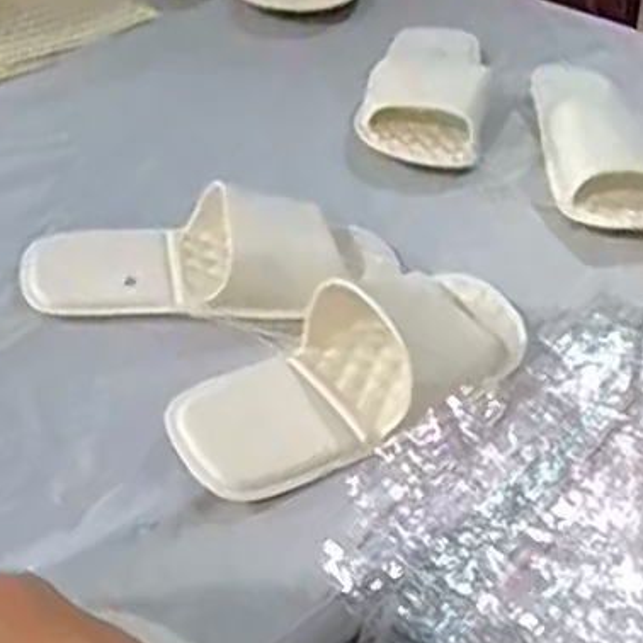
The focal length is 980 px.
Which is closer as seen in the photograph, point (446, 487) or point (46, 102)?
point (446, 487)

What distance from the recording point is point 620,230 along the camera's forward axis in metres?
0.751

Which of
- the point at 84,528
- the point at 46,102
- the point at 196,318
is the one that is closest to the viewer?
the point at 84,528

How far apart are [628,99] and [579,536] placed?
1.652 ft

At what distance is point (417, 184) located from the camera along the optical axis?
760mm

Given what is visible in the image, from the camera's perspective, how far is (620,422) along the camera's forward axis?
56.3 centimetres

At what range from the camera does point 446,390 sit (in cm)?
55.9

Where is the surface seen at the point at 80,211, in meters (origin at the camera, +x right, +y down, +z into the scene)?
(-0.174, -0.077, 0.725)

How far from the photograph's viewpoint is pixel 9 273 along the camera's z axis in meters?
0.660

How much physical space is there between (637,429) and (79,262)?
35.8 cm

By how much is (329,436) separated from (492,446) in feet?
0.295

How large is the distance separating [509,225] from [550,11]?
339 millimetres

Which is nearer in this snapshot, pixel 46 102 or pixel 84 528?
pixel 84 528

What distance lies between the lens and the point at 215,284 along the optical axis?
2.071 ft

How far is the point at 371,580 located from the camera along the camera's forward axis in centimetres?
45.7

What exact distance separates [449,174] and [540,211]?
7.5 centimetres

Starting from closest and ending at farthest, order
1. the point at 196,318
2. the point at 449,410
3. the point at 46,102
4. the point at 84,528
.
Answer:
the point at 84,528, the point at 449,410, the point at 196,318, the point at 46,102

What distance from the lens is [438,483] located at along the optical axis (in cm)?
50.0

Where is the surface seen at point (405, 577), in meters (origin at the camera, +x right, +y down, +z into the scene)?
(0.040, 0.122, 0.458)

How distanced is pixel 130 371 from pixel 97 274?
81 mm

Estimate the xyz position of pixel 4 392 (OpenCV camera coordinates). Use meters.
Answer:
(-0.182, 0.042, 0.564)

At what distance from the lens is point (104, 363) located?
59.0 cm
